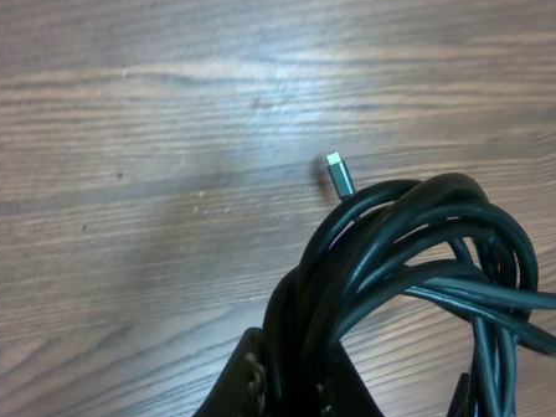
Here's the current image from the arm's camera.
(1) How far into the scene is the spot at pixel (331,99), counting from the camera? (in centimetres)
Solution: 27.3 centimetres
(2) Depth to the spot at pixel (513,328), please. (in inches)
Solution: 4.4 inches
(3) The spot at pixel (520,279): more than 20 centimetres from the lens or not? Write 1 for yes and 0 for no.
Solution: 0
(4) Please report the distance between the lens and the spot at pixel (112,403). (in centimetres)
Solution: 27.6 centimetres
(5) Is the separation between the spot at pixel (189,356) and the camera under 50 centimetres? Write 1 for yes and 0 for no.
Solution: 1
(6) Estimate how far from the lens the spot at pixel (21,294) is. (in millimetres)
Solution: 261 millimetres
